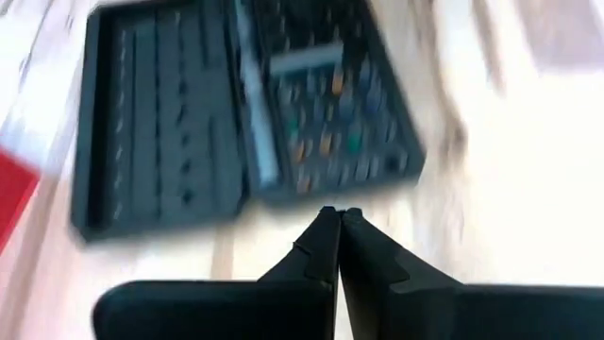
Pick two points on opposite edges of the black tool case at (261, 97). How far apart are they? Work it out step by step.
True span ≈ 18.7 cm
Edges: (79, 126), (393, 77)
Apparent span = √((393 - 79)² + (126 - 77)²) = 318 px
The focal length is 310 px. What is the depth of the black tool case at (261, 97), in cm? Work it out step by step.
Depth = focal length × true span / apparent span = 310 × 18.7 / 318 = 18.2 cm
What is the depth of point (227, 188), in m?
0.17
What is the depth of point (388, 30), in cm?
20.3
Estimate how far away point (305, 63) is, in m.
0.18
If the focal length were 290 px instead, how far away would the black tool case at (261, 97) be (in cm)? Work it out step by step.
Depth = focal length × true span / apparent span = 290 × 18.7 / 318 = 17.1 cm
